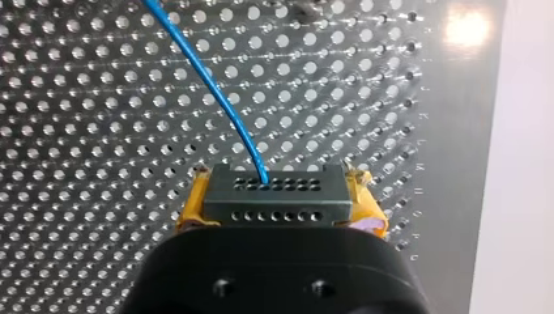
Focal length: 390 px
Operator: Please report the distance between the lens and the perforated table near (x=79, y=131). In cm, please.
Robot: 33.0 cm
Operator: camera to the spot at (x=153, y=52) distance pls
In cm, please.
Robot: 30.5 cm
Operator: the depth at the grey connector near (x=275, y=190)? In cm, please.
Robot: 11.8 cm
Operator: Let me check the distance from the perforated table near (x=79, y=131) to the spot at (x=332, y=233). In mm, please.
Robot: 305 mm
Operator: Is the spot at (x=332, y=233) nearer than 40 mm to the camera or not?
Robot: nope
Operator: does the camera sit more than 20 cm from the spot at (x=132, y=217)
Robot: yep
